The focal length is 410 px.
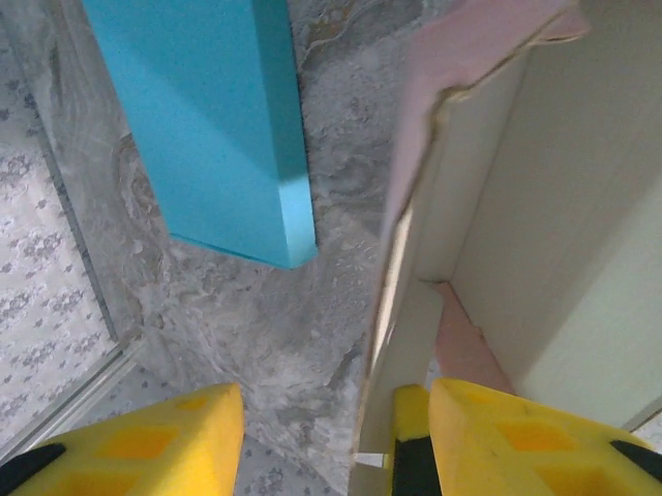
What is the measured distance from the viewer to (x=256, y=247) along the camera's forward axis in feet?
1.027

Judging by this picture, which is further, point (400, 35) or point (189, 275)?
point (189, 275)

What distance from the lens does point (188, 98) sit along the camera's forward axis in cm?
25.9

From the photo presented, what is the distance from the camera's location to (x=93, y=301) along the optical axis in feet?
2.103

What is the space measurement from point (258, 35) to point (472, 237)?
16.9 centimetres

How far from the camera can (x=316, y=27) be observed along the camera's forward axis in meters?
0.225

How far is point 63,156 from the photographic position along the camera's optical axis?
1.402 feet

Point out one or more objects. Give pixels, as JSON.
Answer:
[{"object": "upright wall", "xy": [414, 207]}]

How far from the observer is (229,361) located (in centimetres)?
53.2

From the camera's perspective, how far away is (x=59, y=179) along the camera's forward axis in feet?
1.578

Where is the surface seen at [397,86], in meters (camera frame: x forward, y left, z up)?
(0.224, -0.036, 0.090)

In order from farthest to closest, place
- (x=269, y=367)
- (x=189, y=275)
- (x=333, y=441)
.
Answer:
(x=333, y=441) > (x=269, y=367) > (x=189, y=275)

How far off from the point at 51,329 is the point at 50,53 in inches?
16.28

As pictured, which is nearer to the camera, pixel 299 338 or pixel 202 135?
pixel 202 135

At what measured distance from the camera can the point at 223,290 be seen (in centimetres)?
43.5

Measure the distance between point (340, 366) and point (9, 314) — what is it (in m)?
0.436

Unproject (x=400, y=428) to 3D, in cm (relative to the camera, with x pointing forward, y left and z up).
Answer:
(19.0, -3.2, -8.5)

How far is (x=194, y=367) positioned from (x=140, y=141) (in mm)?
398
